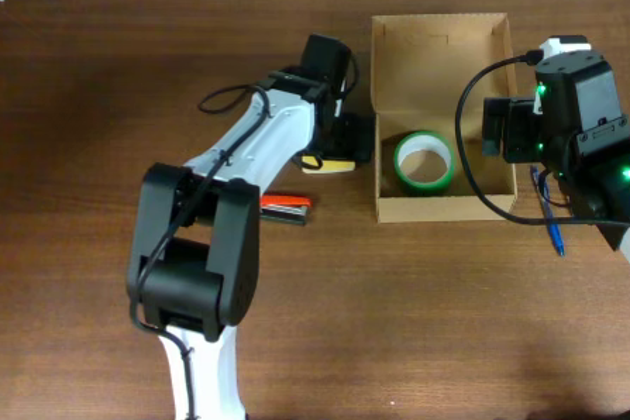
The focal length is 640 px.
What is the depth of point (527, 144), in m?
0.68
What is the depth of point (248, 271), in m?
0.54
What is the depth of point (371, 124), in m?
0.91
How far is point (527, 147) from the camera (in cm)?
67.6
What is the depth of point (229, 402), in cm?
64.9
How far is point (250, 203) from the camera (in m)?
0.51
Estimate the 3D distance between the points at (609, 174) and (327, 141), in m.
0.41
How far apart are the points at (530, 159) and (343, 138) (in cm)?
29.3
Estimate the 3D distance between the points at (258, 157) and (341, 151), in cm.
30.4
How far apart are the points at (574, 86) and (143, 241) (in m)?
0.37
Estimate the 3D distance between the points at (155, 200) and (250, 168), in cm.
8.1
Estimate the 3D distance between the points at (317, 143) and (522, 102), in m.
0.27
